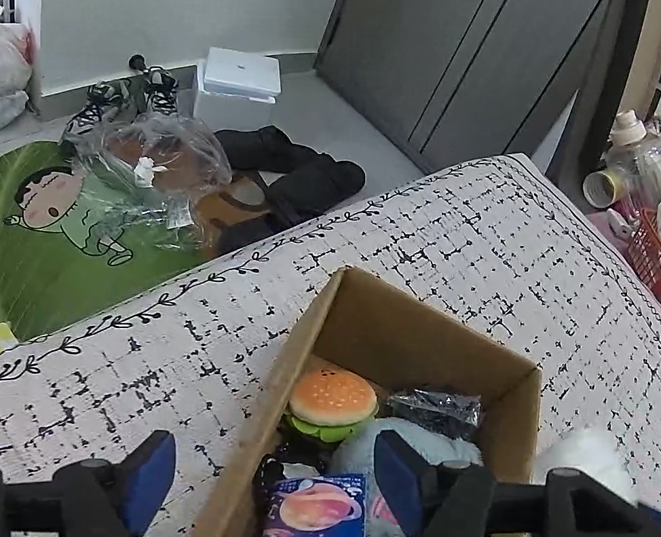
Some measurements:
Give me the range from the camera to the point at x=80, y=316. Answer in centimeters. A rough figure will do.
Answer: 79 cm.
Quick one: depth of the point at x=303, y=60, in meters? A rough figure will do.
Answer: 1.56 m.
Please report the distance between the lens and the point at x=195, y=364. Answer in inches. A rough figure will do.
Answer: 13 in.
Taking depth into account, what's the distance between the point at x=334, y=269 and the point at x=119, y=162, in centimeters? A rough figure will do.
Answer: 75 cm.
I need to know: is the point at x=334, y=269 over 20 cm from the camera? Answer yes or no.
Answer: Yes.
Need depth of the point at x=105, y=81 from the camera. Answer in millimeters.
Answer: 1105 mm.
